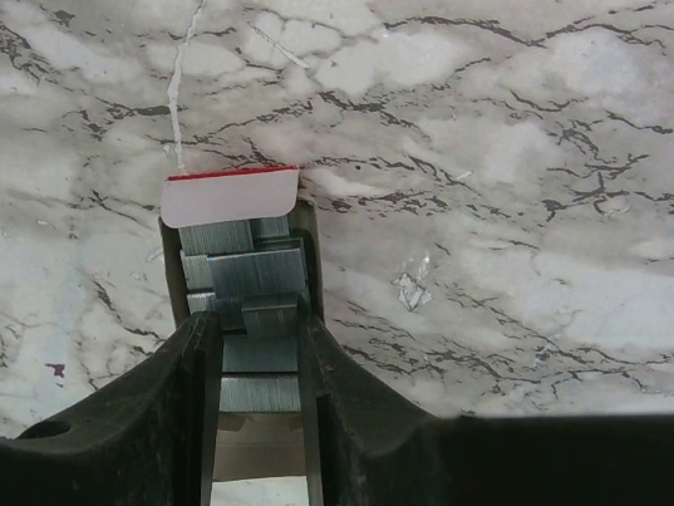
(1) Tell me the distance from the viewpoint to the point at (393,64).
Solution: 5.3 in
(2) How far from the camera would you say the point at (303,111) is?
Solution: 5.5 in
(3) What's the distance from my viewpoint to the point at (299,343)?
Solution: 5.3 in
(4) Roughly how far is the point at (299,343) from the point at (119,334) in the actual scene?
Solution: 2.5 in
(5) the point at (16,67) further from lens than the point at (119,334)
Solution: Nope
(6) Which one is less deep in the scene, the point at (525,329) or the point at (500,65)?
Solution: The point at (500,65)
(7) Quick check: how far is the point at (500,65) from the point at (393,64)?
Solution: 1.0 in
